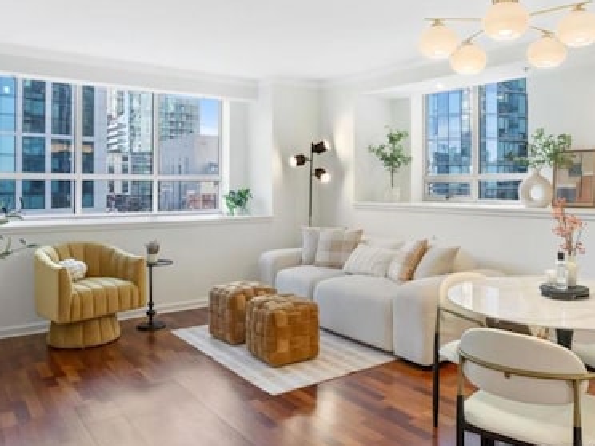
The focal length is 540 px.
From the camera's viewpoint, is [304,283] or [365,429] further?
[304,283]

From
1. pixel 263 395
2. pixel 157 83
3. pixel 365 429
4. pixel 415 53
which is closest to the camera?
pixel 365 429

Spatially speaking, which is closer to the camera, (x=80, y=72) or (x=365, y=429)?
(x=365, y=429)

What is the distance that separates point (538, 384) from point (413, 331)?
2.05m

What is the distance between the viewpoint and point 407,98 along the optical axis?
5925 millimetres

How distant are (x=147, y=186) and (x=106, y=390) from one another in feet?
9.81

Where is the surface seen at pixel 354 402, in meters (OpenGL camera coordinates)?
(0.35, -1.07, -3.33)

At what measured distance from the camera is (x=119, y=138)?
6.09m

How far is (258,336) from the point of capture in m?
4.07

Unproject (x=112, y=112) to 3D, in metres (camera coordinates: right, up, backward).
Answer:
(-1.98, 1.21, -6.04)

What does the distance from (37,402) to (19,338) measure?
5.27 ft

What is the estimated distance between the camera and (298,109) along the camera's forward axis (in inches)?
247

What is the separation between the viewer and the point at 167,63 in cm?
544

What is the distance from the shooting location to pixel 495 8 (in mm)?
2039

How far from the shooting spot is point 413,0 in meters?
3.38

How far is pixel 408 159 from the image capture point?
5.81 metres

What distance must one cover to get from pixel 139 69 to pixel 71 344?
8.71ft

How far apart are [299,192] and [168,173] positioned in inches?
59.3

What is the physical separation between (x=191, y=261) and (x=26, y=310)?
149 centimetres

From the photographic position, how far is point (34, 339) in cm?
489

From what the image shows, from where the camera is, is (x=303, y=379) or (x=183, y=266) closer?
(x=303, y=379)

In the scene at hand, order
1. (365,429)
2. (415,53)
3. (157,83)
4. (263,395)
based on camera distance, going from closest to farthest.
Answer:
(365,429)
(263,395)
(415,53)
(157,83)

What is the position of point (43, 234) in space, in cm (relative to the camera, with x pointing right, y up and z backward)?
(-221, -8, -508)
